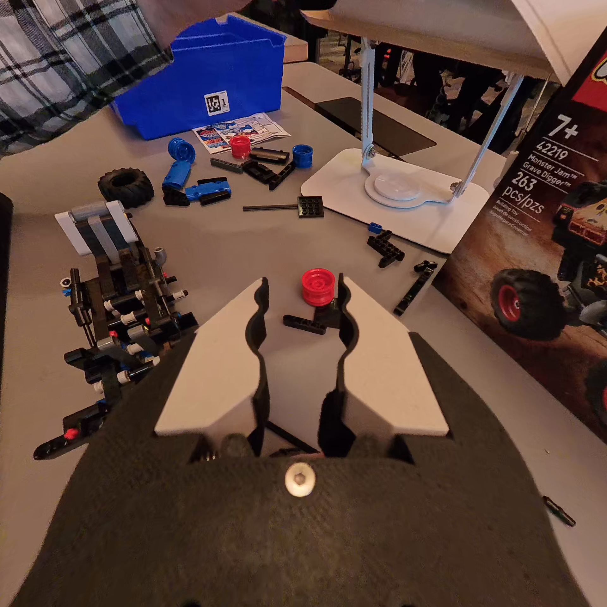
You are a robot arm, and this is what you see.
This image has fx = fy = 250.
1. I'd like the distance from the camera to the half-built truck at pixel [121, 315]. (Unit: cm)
Close to 18.8 cm.
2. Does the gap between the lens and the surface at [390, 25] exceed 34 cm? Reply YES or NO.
NO.
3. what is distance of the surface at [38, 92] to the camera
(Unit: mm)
189 mm, roughly.
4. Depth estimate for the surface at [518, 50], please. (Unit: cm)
Its depth is about 17.5 cm.
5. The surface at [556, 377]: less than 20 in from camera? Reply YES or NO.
YES.
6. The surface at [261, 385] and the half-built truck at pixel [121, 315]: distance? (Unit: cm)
They're about 16.9 cm apart.
